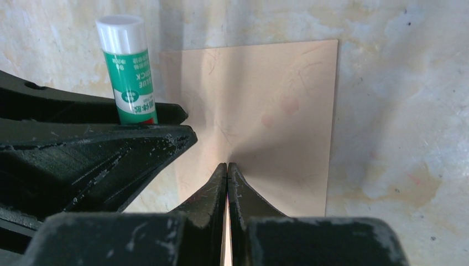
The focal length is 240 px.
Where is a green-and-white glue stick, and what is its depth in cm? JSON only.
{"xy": [121, 27], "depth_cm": 9.8}
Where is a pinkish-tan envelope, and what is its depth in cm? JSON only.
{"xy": [253, 91], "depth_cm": 12.7}
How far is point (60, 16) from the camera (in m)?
0.22
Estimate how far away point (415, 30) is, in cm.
8.3
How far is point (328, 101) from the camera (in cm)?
10.7
